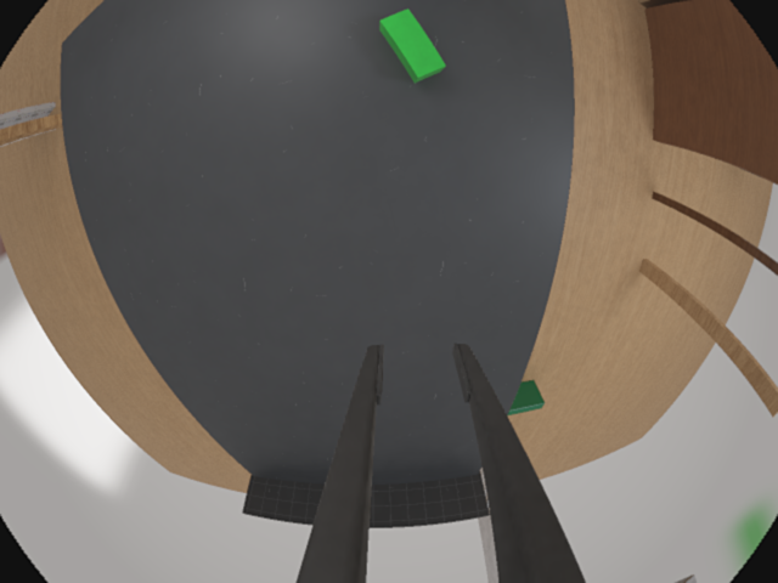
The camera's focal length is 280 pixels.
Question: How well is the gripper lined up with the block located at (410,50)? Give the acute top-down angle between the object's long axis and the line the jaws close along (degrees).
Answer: 62°

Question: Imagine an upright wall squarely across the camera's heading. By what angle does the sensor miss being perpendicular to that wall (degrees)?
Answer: 32°

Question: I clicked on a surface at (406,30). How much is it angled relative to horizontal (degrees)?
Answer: 0°

